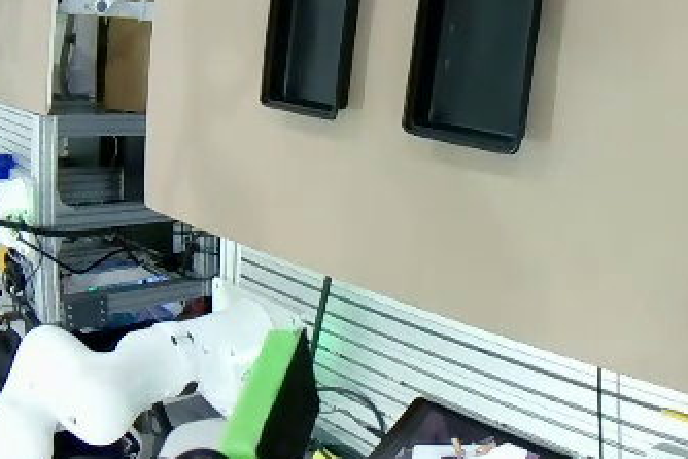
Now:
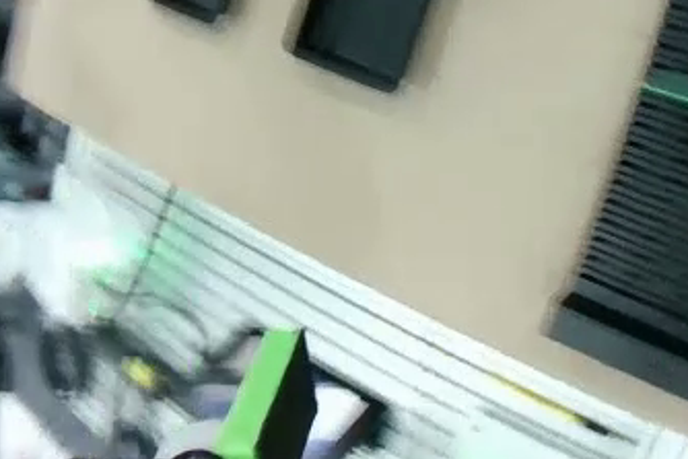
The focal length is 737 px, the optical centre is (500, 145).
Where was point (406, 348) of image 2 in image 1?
[571, 395]
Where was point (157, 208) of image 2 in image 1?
[316, 302]
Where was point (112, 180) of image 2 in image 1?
[268, 281]
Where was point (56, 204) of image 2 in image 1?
[218, 315]
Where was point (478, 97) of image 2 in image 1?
[597, 142]
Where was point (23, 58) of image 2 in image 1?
[156, 177]
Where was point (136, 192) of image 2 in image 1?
[294, 289]
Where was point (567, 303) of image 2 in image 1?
out of view
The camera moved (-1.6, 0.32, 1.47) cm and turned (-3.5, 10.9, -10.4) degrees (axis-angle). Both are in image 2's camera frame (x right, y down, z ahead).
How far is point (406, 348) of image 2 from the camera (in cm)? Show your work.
Match in image 1: (571, 395)
Lens distortion: too large to triangulate
Depth by eye ≈ 81.3 cm
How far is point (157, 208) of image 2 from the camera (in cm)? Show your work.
Match in image 1: (316, 302)
Lens distortion: too large to triangulate
Depth by eye ≈ 99.3 cm
